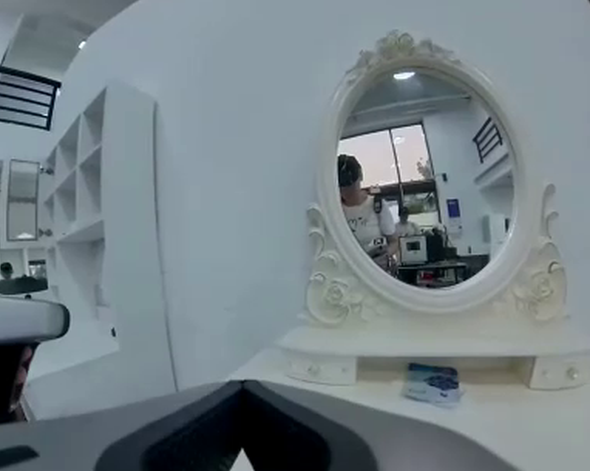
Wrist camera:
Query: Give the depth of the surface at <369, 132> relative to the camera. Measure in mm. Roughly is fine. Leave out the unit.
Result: 609
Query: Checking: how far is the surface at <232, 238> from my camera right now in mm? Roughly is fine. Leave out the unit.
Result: 750
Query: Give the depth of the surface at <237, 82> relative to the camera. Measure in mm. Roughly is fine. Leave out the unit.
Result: 757
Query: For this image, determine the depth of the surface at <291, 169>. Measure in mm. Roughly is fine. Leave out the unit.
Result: 679
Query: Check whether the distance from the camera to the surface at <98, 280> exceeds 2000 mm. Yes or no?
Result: no
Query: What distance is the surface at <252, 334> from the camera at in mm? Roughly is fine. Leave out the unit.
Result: 711
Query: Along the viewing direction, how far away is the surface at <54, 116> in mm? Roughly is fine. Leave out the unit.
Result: 1695
